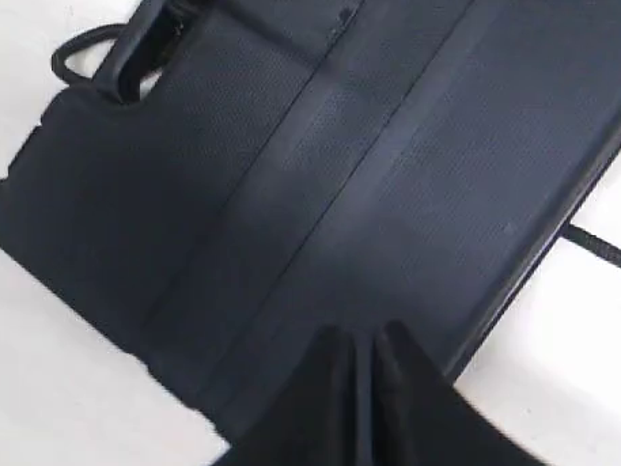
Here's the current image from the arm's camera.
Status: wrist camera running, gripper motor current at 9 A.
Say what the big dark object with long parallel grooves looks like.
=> It looks like a flat, textured case or folder.
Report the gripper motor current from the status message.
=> 9 A
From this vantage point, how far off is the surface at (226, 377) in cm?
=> Its depth is about 26.7 centimeters.
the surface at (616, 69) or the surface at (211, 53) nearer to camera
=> The surface at (616, 69) is closer to the camera.
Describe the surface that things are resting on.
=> A plain white surface.
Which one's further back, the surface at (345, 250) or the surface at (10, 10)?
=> I'd go with the surface at (10, 10).
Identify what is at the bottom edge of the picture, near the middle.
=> It is a pair of dark, blurry gripper fingers.
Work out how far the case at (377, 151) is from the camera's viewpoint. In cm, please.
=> Close to 26.3 centimeters.
